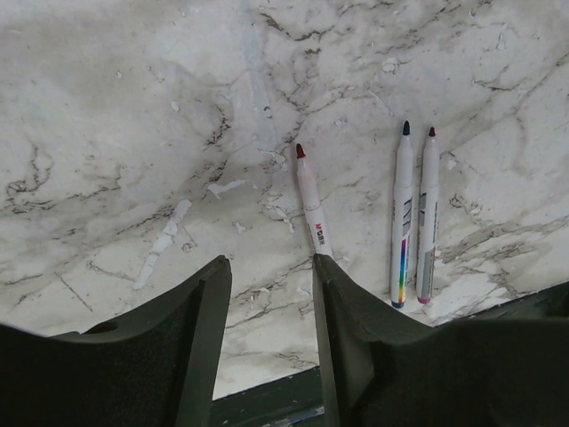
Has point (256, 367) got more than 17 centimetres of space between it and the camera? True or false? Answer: true
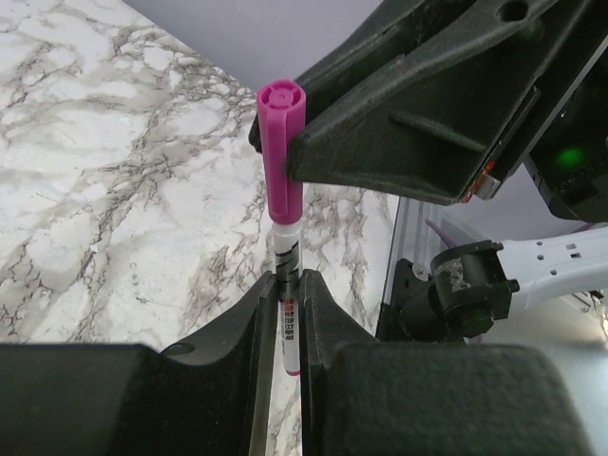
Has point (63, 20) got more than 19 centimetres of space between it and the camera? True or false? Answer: true
